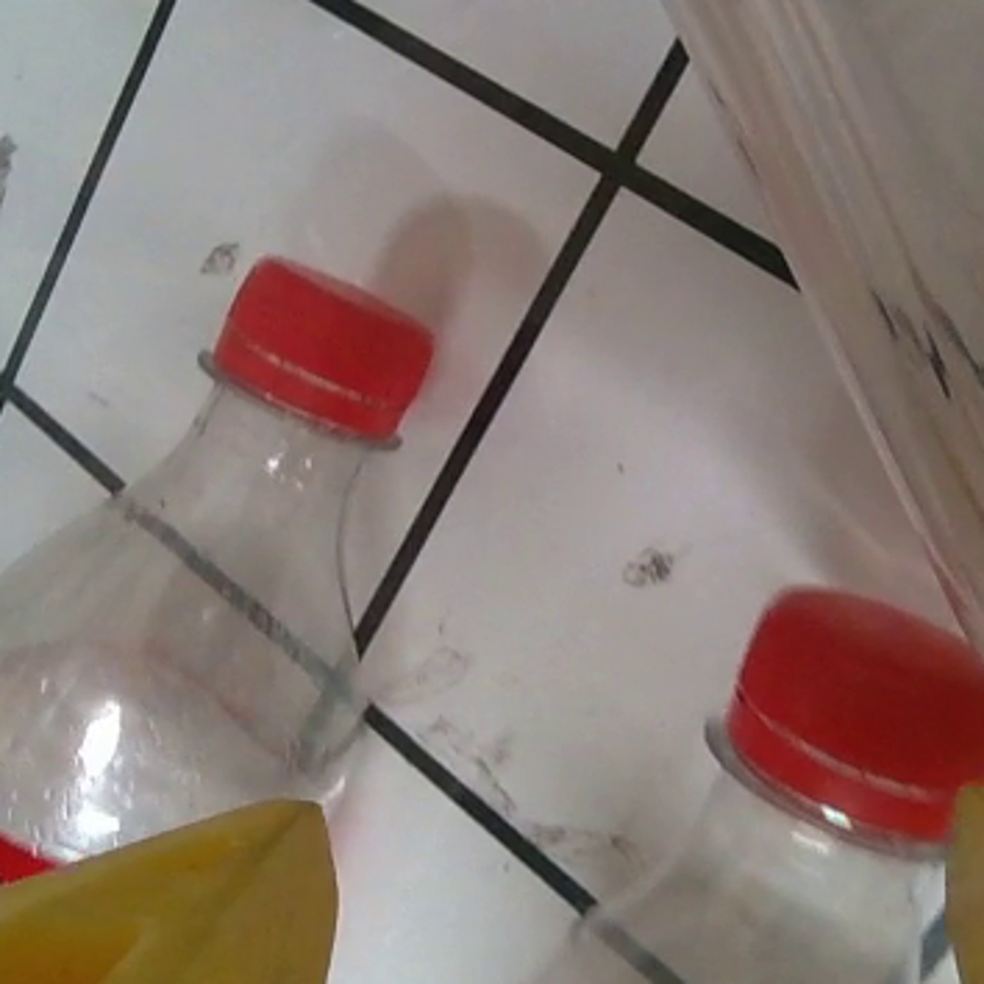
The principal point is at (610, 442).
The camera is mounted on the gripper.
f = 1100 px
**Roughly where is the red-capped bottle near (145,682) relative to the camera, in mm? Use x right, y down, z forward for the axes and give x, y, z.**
-67, 34, 157

